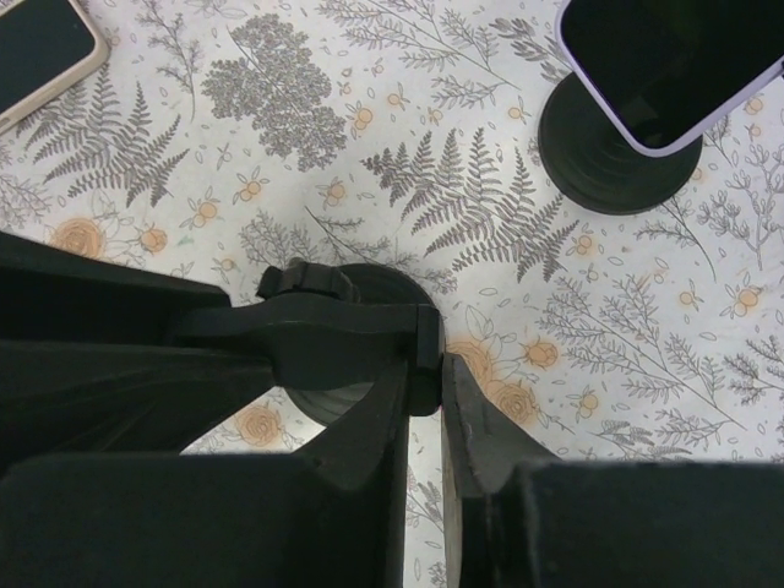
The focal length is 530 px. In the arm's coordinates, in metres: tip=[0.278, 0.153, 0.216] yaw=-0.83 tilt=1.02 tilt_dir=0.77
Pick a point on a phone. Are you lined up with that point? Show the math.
Phone: at (33, 49)
Spot straight below the gripper: (443, 373)
Gap right in the picture ≈ -0.301 m
Gap up in the picture ≈ 0.237 m
Picture right, in the arm's axes = (cos(yaw), sin(yaw)) = (cos(-0.83), sin(-0.83)) = (0.675, -0.738)
Picture up, in the arm's axes = (-sin(yaw), cos(yaw)) = (0.738, 0.675)
Move = gap right × picture right + gap up × picture up = -0.301 × (0.675, -0.738) + 0.237 × (0.738, 0.675) = (-0.028, 0.382) m
Goal = tip + move = (0.278, 0.153) + (-0.028, 0.382) = (0.250, 0.535) m
Length of the move = √((-0.028)² + 0.382²) = 0.383 m
Lined up (within 0.02 m)? 0.383 ≥ 0.02, so no
